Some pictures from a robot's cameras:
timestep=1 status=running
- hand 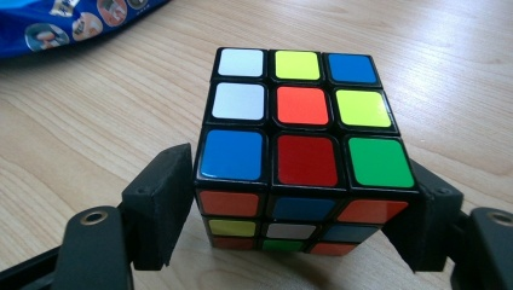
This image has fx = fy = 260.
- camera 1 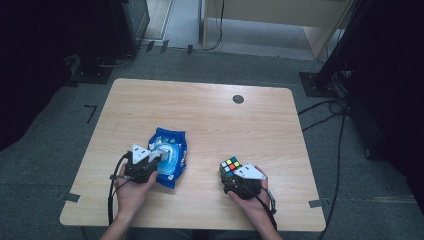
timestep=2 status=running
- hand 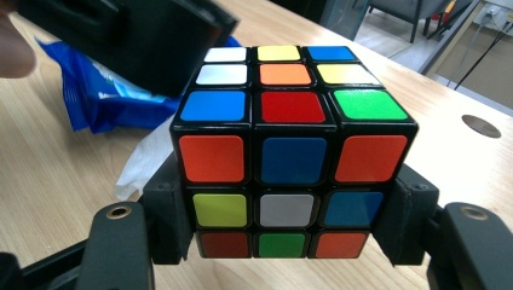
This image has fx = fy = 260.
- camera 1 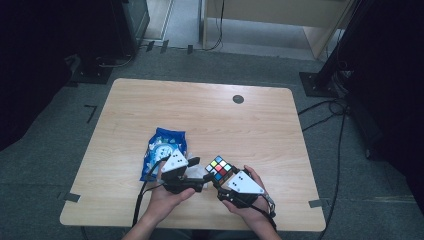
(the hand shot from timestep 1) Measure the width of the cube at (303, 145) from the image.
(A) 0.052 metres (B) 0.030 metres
(A) 0.052 metres
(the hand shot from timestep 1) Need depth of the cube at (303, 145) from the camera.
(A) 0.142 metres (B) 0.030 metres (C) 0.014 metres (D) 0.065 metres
(D) 0.065 metres
